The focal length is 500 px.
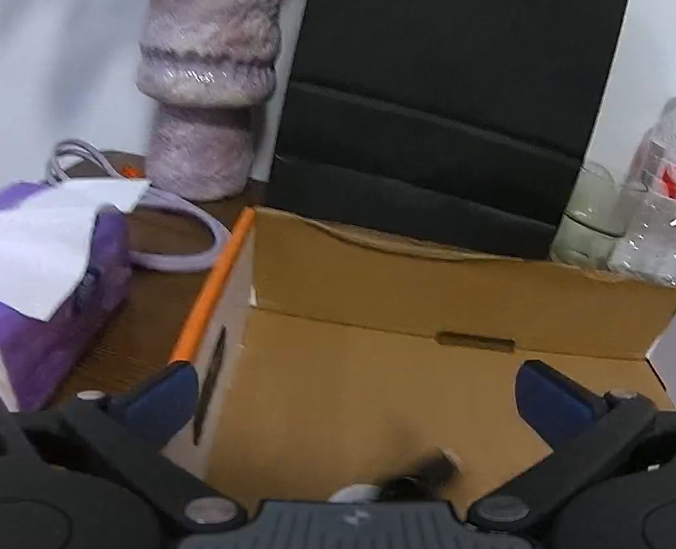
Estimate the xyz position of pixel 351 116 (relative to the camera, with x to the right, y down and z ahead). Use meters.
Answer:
(0.010, -0.128, 0.390)

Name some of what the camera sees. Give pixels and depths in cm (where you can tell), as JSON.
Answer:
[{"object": "purple tissue pack", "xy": [9, 288], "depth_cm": 18.4}, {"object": "black coiled cable", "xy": [422, 475]}, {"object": "open cardboard box", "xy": [455, 281], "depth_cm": 31.2}]

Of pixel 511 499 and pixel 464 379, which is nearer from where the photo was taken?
pixel 511 499

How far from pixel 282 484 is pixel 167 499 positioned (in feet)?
0.543

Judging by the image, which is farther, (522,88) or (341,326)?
(522,88)

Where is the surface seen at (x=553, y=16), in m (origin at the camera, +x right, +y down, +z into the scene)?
(0.166, -0.199, 0.324)

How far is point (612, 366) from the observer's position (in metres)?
0.334

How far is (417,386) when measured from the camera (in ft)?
0.956

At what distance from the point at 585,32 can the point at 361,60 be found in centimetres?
18.2

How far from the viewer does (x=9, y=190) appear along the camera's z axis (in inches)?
10.29

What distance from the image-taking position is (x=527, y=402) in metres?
0.130

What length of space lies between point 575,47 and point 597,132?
16.6 cm

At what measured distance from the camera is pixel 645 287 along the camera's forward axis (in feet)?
1.020

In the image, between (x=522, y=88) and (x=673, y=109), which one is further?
(x=673, y=109)

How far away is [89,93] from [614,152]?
0.618 m

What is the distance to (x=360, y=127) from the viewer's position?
393 millimetres

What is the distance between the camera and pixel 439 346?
32.8 cm

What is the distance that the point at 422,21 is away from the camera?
34.9 cm
